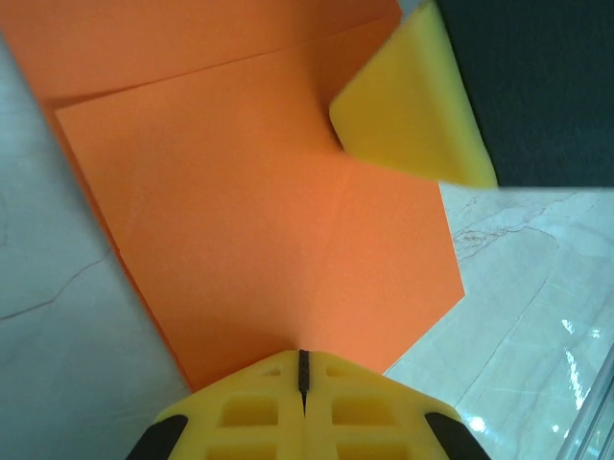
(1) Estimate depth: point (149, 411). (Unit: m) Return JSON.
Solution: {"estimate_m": 0.075}
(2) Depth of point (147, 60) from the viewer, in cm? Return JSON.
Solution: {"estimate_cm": 7.0}
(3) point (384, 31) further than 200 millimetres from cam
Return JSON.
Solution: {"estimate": false}
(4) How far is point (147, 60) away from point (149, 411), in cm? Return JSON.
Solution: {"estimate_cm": 6.9}
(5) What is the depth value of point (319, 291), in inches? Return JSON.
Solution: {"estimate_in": 3.8}
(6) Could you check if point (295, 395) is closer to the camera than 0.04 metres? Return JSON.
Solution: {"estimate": false}
